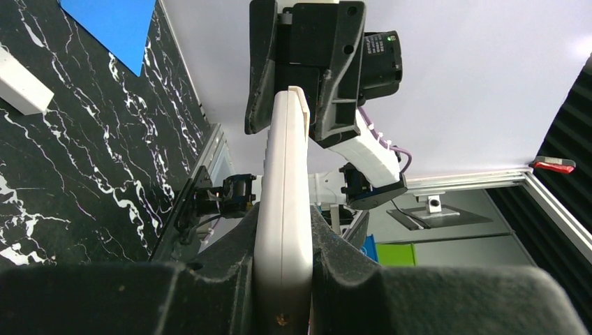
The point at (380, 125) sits 86.0 centimetres from the camera.
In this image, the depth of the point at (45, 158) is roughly 33.4 centimetres.
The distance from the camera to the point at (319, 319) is 7.4 centimetres.
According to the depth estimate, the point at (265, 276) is 7.9 centimetres from the camera.
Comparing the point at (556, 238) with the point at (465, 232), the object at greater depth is the point at (465, 232).
